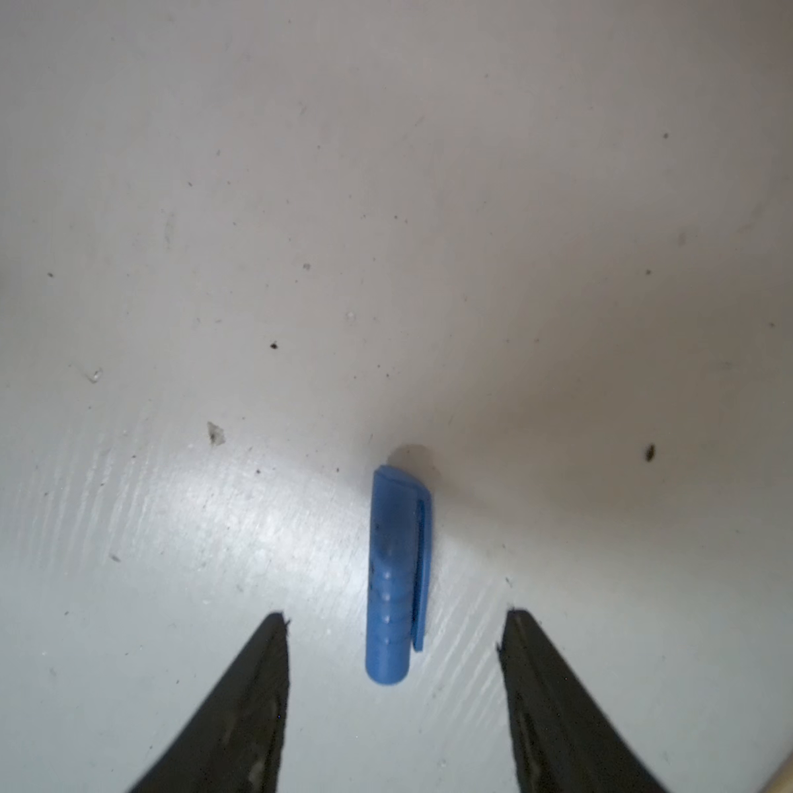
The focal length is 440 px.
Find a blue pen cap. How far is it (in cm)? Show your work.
Position in the image: (400, 497)
Opposite edges: (395, 682), (403, 472)
Span in the image = √((403 - 395)² + (682 - 472)²) = 210 px
Real span ≈ 5.7 cm
Distance from the camera = focal length × real span / span in the image = 440 × 5.7 / 210 = 11.9 cm
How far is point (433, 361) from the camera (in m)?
0.12
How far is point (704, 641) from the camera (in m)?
0.13
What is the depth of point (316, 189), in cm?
11.6
